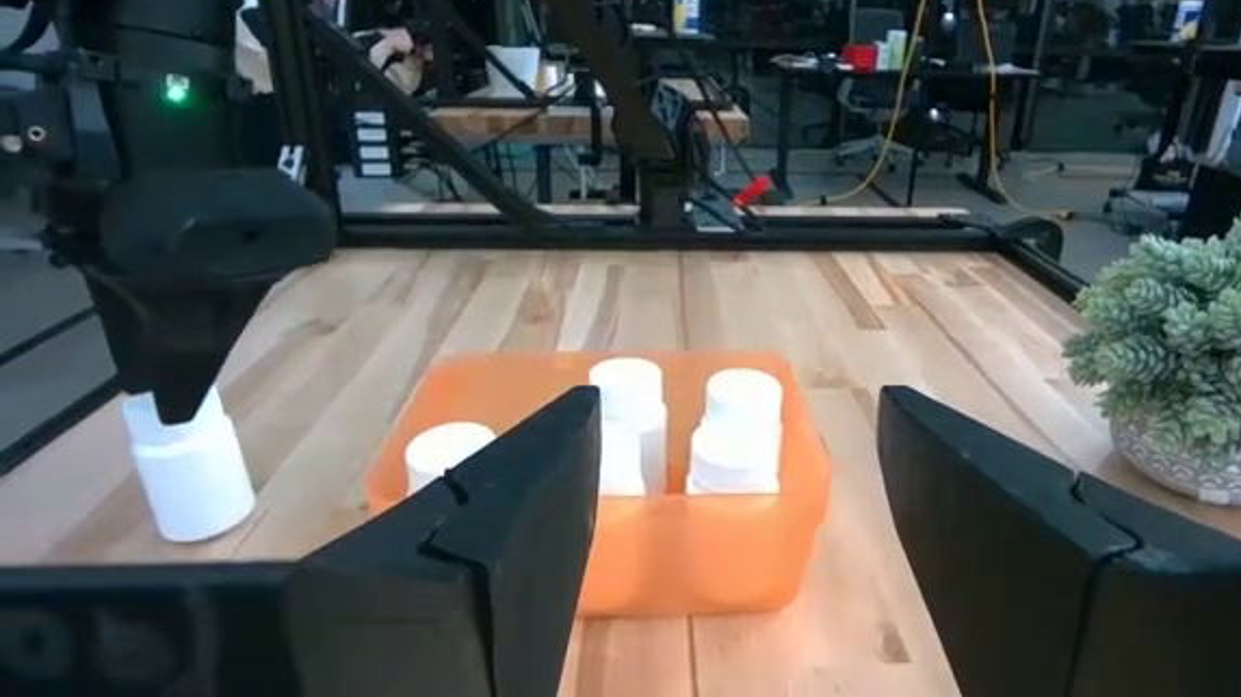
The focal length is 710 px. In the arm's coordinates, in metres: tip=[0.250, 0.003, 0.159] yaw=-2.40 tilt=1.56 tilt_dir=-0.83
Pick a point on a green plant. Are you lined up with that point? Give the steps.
Green plant: pixel (1229, 343)
Where the gripper would land if lowered vertically: below the image
Offset right in the image ≈ 0.238 m
Offset up in the image ≈ 0.201 m
Image right, in the arm's axes = (cos(yaw), sin(yaw)) = (cos(-2.40), sin(-2.40)) = (-0.737, -0.675)
Image up, in the arm's axes = (-sin(yaw), cos(yaw)) = (0.675, -0.737)
Move = offset right · image right + offset up · image up = 0.238 · (-0.737, -0.675) + 0.201 · (0.675, -0.737) = (-0.040, -0.309) m
New position = tip + move = (0.250, 0.003) + (-0.040, -0.309) = (0.210, -0.306) m
Distance to move = √((-0.040)² + (-0.309)²) = 0.312 m
Lined up (within 0.02 m)? 0.312 ≥ 0.02, so no
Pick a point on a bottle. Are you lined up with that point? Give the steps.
Bottle: pixel (189, 462)
Where the gripper would land if lowered vertically: below the image
Offset right in the image ≈ -0.243 m
Offset up in the image ≈ 0.178 m
Image right, in the arm's axes = (cos(yaw), sin(yaw)) = (cos(-2.40), sin(-2.40)) = (-0.737, -0.675)
Image up, in the arm's axes = (-sin(yaw), cos(yaw)) = (0.675, -0.737)
Move = offset right · image right + offset up · image up = -0.243 · (-0.737, -0.675) + 0.178 · (0.675, -0.737) = (0.299, 0.033) m
New position = tip + move = (0.250, 0.003) + (0.299, 0.033) = (0.549, 0.036) m
Distance to move = √(0.299² + 0.033²) = 0.301 m
Lined up (within 0.02 m)? 0.301 ≥ 0.02, so no
